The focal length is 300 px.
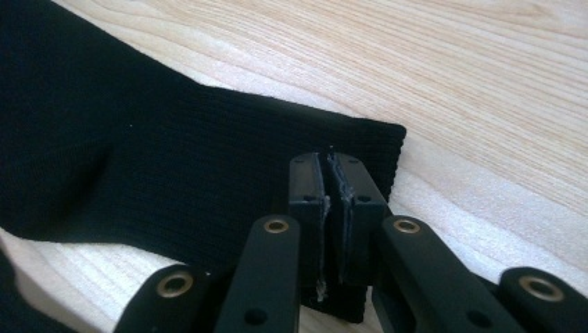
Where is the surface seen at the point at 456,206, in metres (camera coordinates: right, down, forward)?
(0.060, 0.014, 0.110)

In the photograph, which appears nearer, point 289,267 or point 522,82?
point 289,267

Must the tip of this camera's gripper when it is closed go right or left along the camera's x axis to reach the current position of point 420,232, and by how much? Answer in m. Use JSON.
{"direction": "right", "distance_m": 0.021}

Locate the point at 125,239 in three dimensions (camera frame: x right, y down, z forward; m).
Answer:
(-0.055, 0.024, 0.098)

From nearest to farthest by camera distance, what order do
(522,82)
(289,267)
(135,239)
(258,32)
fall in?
(289,267) → (135,239) → (522,82) → (258,32)

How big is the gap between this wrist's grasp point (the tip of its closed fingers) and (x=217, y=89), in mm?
58

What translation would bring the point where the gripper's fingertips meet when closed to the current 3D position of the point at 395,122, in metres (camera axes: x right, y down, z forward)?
(0.034, -0.027, 0.013)

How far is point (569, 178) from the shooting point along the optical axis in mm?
111

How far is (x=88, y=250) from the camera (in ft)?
0.368

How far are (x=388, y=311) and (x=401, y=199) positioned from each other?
51mm

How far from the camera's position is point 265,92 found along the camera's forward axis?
0.138 meters

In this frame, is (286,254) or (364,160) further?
(364,160)

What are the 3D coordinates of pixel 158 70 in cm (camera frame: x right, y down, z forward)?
(-6.2, -4.5, 13.9)

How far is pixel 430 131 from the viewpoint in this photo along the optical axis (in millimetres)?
123

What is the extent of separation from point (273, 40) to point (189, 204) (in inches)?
3.73

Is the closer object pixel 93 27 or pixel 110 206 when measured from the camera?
pixel 110 206

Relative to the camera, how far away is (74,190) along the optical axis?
103mm

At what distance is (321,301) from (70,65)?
15.6cm

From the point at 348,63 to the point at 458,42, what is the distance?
53 mm

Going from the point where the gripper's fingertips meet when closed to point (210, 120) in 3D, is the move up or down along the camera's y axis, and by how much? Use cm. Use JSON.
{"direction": "up", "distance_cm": 2.6}

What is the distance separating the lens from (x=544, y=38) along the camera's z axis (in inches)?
5.40

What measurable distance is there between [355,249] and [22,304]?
0.120 m

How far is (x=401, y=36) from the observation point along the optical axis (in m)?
0.144

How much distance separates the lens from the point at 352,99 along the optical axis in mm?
132

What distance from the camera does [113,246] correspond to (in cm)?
10.4

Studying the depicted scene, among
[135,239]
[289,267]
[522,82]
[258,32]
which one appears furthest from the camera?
[258,32]

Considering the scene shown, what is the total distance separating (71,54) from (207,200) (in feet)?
0.389
